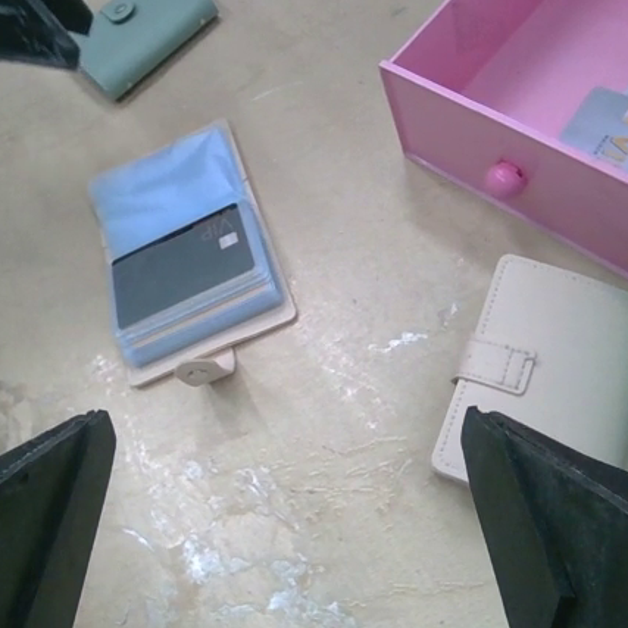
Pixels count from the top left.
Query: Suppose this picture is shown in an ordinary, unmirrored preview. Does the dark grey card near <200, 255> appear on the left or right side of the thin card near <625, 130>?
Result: Left
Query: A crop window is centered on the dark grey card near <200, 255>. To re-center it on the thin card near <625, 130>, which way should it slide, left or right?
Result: Right
